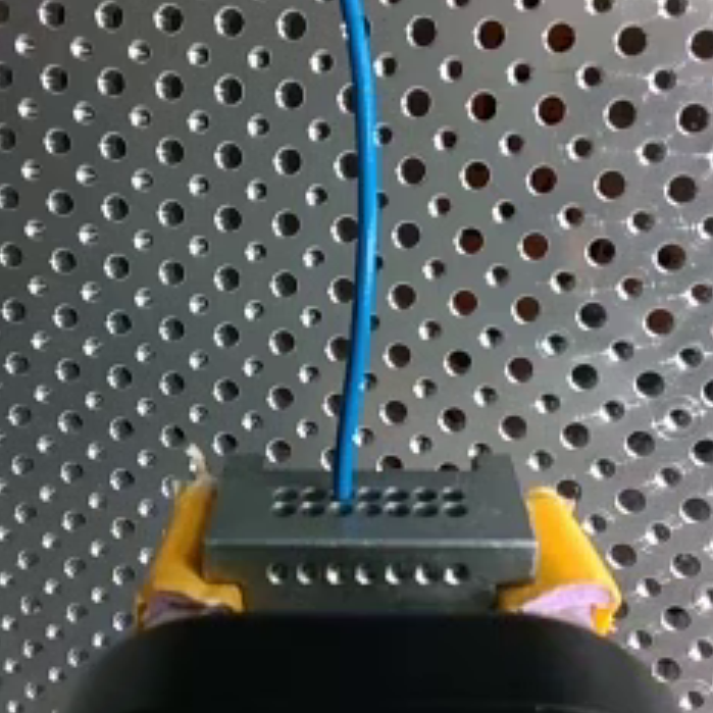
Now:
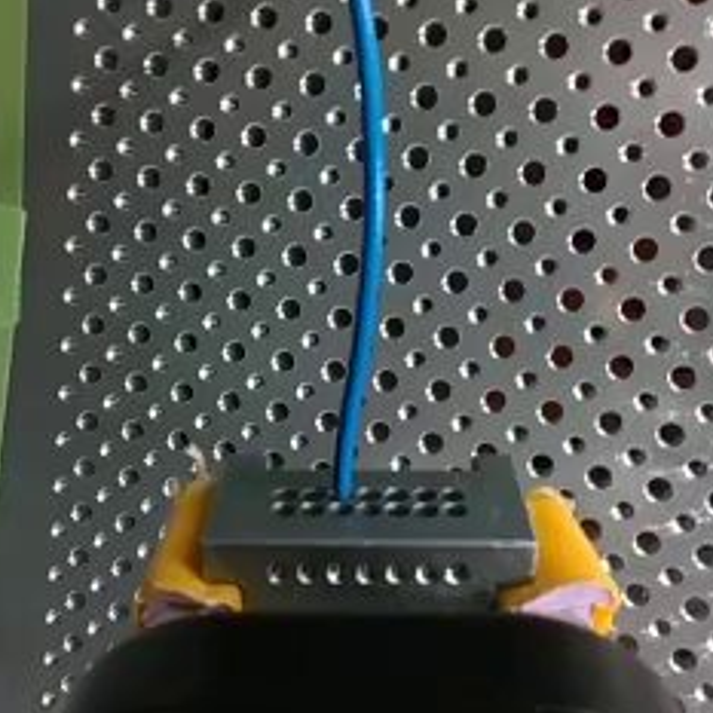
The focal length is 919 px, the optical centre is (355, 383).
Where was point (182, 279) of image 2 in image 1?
[49, 190]
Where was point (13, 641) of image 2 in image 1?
out of view
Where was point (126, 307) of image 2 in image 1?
out of view
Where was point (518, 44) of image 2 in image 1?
out of view
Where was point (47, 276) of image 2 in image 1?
out of view
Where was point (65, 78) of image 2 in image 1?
out of view
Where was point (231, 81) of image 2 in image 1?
out of view
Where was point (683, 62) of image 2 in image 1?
out of view
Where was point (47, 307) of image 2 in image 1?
out of view
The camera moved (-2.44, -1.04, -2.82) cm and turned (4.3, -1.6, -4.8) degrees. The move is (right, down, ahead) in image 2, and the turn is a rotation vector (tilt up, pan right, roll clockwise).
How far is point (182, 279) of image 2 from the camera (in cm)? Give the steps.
Match in image 1: (49, 190)
Lens distortion: small
Without the rotation = (49, 190) rotated by (-4.3, 1.6, 4.8) degrees = (95, 239)
Disparity in x = 95 - 182 = -87 px
Pixels from centre = 95 - 355 = -260 px
Depth = (focal length * move right - pixels from centre * move ahead) / disparity = (919 * (-2.44) - (-260) * (-2.82)) / (-87) = (-2242.36 - 733.2) / (-87) = -2975.56 / (-87) = 34.2 cm
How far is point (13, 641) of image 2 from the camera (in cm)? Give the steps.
Match in image 1: out of view, so can't triangulate
Estimated depth ≈ 40.8 cm
